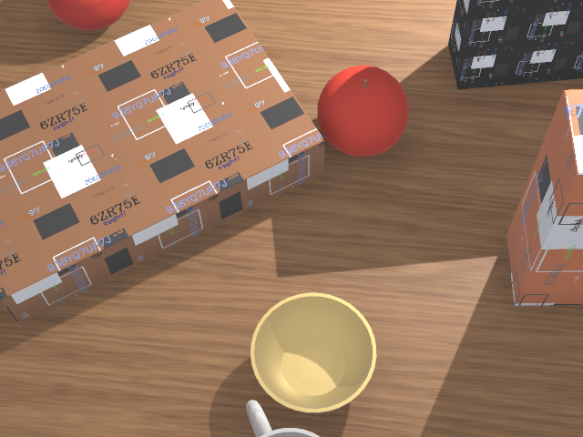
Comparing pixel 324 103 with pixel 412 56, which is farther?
pixel 412 56

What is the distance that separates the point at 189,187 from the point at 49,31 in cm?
26.7

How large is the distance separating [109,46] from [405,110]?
10.84 inches

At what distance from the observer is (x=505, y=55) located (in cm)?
91.1

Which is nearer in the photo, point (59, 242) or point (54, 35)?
point (59, 242)

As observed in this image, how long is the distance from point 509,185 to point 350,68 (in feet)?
0.587

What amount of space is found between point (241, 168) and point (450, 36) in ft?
0.854

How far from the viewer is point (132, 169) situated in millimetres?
855

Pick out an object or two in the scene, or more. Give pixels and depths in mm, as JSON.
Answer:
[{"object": "bowl", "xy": [313, 352], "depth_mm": 833}]

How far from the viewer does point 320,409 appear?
776 mm

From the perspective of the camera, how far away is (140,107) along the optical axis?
0.884m

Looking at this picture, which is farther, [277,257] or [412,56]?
[412,56]

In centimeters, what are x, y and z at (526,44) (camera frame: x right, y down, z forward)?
(21.1, -15.6, 89.9)

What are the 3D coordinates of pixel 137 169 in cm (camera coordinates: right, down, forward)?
(-13.2, -4.2, 85.5)

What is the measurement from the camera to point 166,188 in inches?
33.34

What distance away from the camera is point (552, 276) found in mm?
798

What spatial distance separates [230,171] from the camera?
853 mm

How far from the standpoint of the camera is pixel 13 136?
873 millimetres
